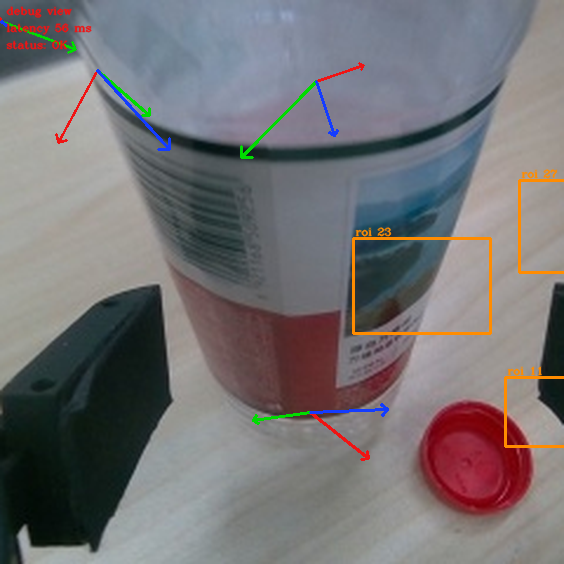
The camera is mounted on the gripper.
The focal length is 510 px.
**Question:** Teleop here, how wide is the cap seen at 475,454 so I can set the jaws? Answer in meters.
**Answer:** 0.033 m.

